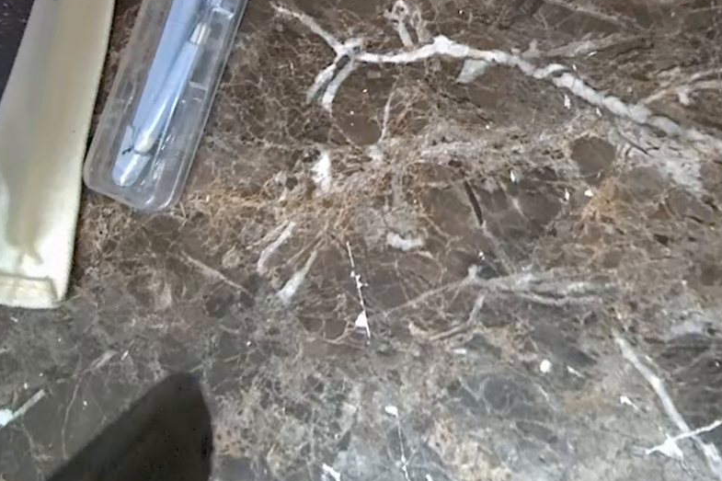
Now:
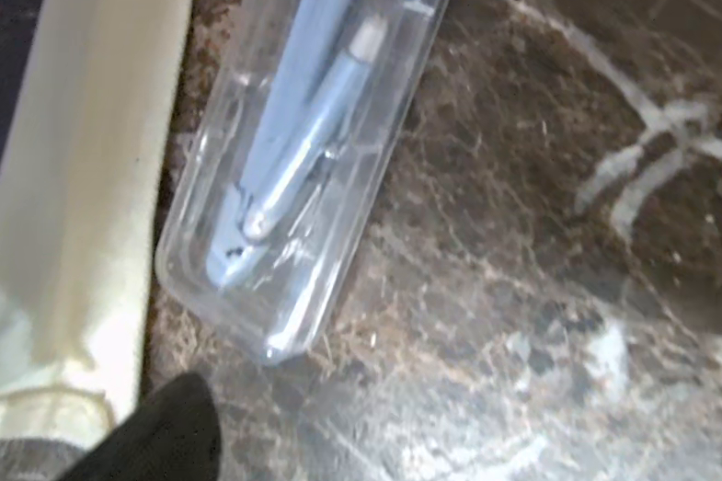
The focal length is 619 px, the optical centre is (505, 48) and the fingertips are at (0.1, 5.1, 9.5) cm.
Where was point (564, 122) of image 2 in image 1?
[301, 60]
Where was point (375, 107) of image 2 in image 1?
[204, 68]
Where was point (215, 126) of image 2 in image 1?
[119, 96]
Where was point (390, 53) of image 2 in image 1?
[211, 40]
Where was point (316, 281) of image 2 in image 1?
[174, 169]
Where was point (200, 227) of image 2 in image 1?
[109, 156]
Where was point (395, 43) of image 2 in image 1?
[213, 34]
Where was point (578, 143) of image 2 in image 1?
[307, 69]
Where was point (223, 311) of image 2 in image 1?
[124, 196]
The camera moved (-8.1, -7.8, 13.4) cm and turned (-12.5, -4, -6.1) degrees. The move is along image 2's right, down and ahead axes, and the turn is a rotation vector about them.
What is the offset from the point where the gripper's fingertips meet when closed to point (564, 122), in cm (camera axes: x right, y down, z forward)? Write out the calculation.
In image 1: (301, 60)
Lens distortion: small
With the camera's turn undone = (301, 60) rotated by (12.5, 4, 6.1) degrees = (351, -95)
Disparity in y = -95 - 122 = -217 px
Pixels from centre = -95 - 48 = -143 px
Depth = (focal length · move down - pixels from centre · move ahead) / disparity = (619 · (-7.8) - (-143) · 13.4) / (-217) = (-4828.2 - (-1916.2)) / (-217) = -2912 / (-217) = 13.4 cm
Right of the camera = (x - centre x) · depth / focal length = (564 - 505) · 13.4 / 619 = 1.3 cm
Down from the camera = (y - centre y) · depth / focal length = (122 - 48) · 13.4 / 619 = 1.6 cm
Offset = (right, down, depth) - fingertips = (1.3, 1.6, 13.4) - (0.1, 5.1, 9.5) = (1.2, -3.5, 3.9) cm
Would the fingertips close on that exact spot? no
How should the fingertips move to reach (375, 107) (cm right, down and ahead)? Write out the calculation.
In image 1: (204, 68)
Lens distortion: small
With the camera's turn undone = (204, 68) rotated by (12.5, 4, 6.1) degrees = (257, -97)
Disparity in y = -97 - 107 = -204 px
Pixels from centre = -97 - 48 = -145 px
Depth = (focal length · move down - pixels from centre · move ahead) / disparity = (619 · (-7.8) - (-145) · 13.4) / (-204) = (-4828.2 - (-1943)) / (-204) = -2885.2 / (-204) = 14.1 cm
Right of the camera ≈ -3.0 cm
Down from the camera ≈ 1.2 cm
Offset = (right, down, depth) - fingertips = (-3.0, 1.2, 14.1) - (0.1, 5.1, 9.5) = (-3.1, -3.9, 4.6) cm
Would the fingertips close on that exact spot? no
